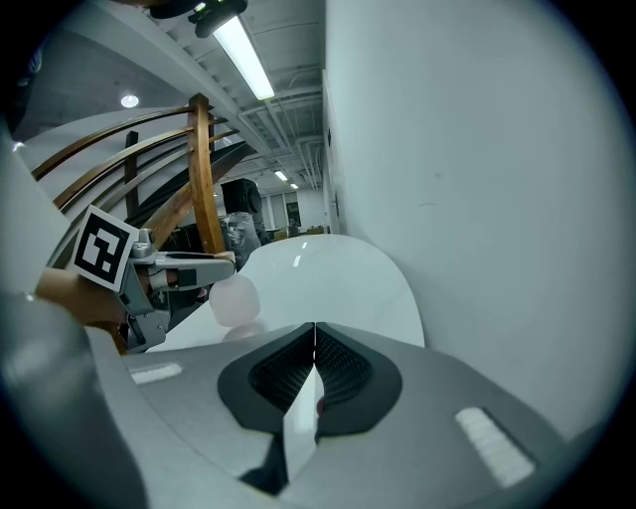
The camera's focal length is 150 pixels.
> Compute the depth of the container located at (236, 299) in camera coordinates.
0.192 m
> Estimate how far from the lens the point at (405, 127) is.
0.239 m
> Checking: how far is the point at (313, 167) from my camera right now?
3.327 m
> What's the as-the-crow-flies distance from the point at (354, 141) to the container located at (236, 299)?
0.784 m
